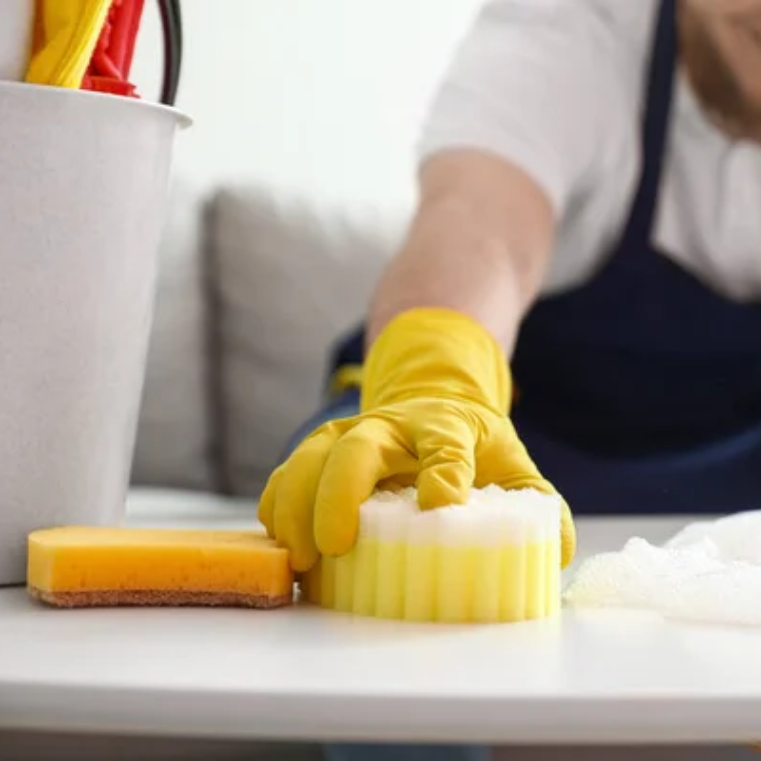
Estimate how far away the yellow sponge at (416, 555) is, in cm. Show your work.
Endpoints: (303, 575), (560, 573)
Actual size ≈ 10.2 cm
Apparent size = √((560 - 303)² + (575 - 573)²) = 257 px
Focal length ≈ 1420 px
Distance = focal length × actual size / apparent size = 1420 × 10.2 / 257 = 56.4 cm
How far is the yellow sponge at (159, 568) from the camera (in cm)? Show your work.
Endpoints: (26, 567), (291, 568)
Actual size ≈ 10.9 cm
Apparent size = √((291 - 26)² + (568 - 567)²) = 265 px
Distance = focal length × actual size / apparent size = 1420 × 10.9 / 265 = 58.4 cm
